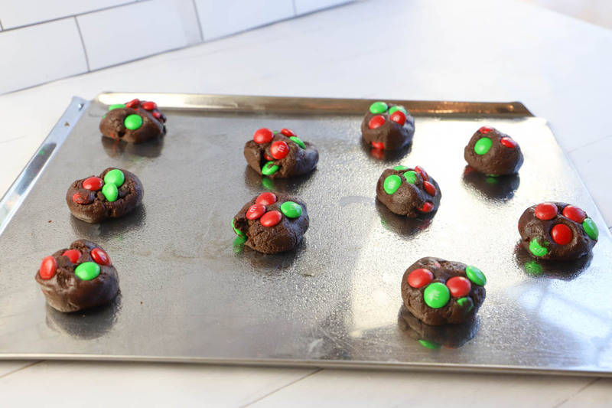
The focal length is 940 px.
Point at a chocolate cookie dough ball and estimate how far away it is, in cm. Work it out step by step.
Location: (442, 291)
Opposite edges: (402, 288), (485, 293)
Apparent span = sqrt((485 - 402)**2 + (293 - 288)**2) = 83 px
Actual span ~ 4.3 cm
Depth = focal length * actual span / apparent span = 940 * 4.3 / 83 = 48.7 cm
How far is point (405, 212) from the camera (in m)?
0.557
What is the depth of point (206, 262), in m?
0.527
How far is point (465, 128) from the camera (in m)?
0.646
